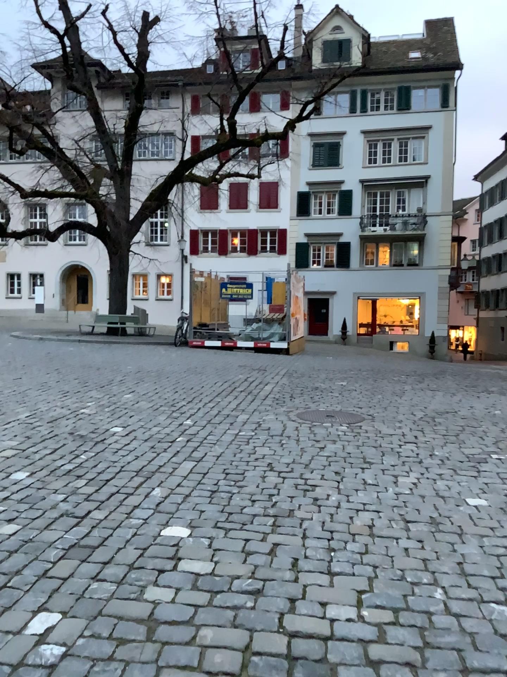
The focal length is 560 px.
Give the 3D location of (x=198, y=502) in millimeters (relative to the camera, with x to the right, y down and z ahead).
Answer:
(-358, 1127, 3703)

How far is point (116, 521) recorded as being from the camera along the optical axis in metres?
3.36

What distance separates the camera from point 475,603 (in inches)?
101

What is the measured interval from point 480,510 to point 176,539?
6.56 ft

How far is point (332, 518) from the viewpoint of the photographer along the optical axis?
3.49m

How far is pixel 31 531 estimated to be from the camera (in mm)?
3180

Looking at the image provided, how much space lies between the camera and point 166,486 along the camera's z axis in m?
3.99

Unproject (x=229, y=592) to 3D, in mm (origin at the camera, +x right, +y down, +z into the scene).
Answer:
(-104, 1194, 2572)

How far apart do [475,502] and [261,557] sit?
5.63ft

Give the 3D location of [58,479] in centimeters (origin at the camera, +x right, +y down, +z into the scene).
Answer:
(-140, 106, 405)

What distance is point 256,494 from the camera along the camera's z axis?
3879 millimetres

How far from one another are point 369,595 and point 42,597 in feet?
4.87

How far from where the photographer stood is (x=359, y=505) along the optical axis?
372 cm

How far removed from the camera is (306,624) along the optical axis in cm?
235

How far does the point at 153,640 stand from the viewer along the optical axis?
221 centimetres
